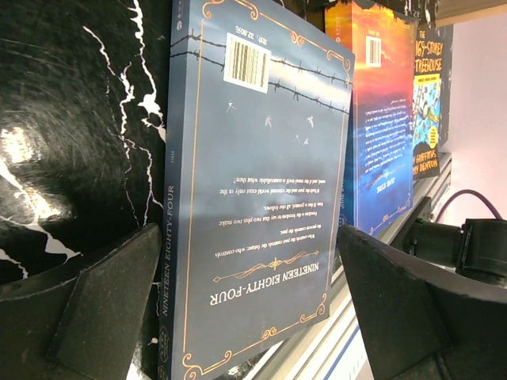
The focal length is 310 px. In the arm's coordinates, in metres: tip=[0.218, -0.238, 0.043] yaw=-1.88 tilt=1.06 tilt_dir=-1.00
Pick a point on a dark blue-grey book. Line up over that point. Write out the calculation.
Dark blue-grey book: pixel (261, 82)
Spot straight below the gripper: (222, 226)
Offset right in the image ≈ 0.026 m
Offset up in the image ≈ 0.077 m
Image right, in the arm's axes = (cos(yaw), sin(yaw)) = (cos(-1.88), sin(-1.88)) = (-0.304, -0.953)
Image up, in the arm's axes = (-sin(yaw), cos(yaw)) = (0.953, -0.304)
Move = offset right × image right + offset up × image up = 0.026 × (-0.304, -0.953) + 0.077 × (0.953, -0.304) = (0.065, -0.048) m
New position = tip + move = (0.218, -0.238) + (0.065, -0.048) = (0.283, -0.286) m
Length of the move = √(0.065² + (-0.048)²) = 0.081 m
Lined up before the move (within 0.02 m)? 0.081 ≥ 0.02, so no
